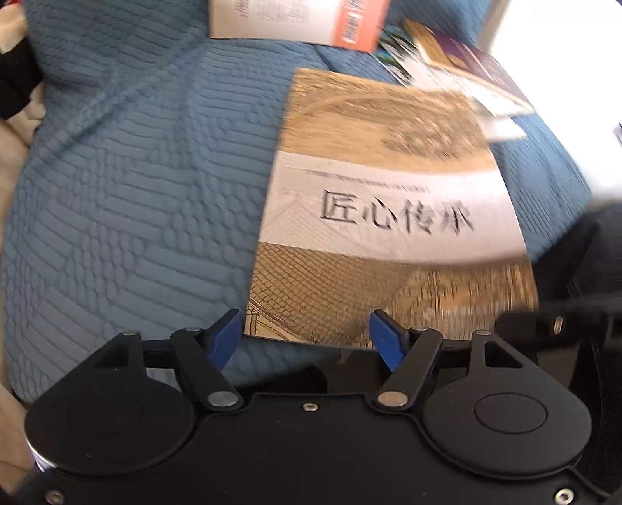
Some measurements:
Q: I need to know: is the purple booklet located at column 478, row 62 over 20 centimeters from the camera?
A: yep
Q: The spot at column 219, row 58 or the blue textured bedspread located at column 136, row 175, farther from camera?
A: the spot at column 219, row 58
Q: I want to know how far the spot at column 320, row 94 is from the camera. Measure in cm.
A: 26.9 centimeters
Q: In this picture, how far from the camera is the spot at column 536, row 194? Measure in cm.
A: 28.4 centimeters
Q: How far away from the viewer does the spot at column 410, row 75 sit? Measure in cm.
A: 31.9 centimeters
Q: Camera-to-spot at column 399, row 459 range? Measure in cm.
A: 4.3 centimeters
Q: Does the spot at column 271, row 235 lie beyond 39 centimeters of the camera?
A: nope
